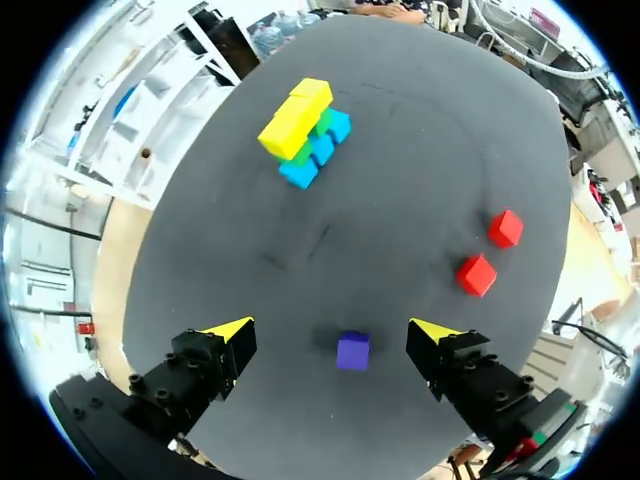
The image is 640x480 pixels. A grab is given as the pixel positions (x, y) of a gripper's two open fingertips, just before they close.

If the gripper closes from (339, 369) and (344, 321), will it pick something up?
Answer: Yes

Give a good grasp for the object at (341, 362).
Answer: [[330, 344], [378, 349]]

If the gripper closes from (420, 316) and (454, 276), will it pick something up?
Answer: No

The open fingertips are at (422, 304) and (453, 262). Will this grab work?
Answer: No

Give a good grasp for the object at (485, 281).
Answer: [[454, 259], [488, 292]]

